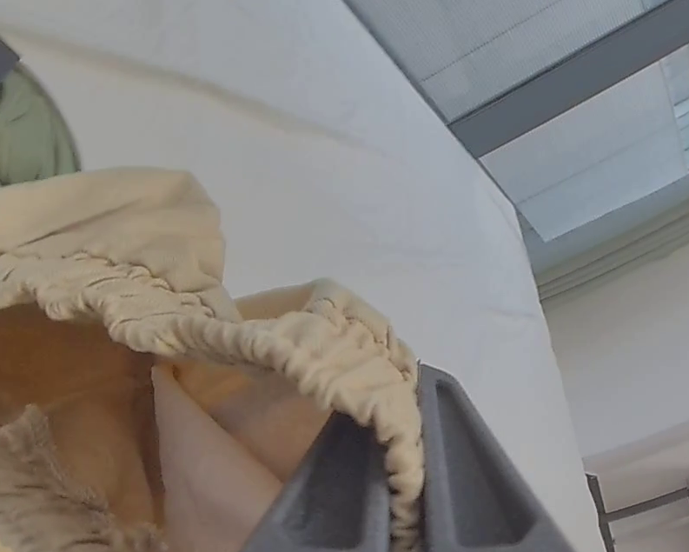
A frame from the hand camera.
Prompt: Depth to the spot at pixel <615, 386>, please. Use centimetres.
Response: 185.9 centimetres.

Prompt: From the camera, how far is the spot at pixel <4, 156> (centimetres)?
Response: 24.0 centimetres.

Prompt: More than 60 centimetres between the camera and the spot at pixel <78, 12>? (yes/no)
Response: No.

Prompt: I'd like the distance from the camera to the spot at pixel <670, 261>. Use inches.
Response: 71.9 inches.

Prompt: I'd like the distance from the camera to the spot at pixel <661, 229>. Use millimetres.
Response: 1662 millimetres.

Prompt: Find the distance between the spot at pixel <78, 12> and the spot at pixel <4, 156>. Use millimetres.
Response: 195 millimetres.

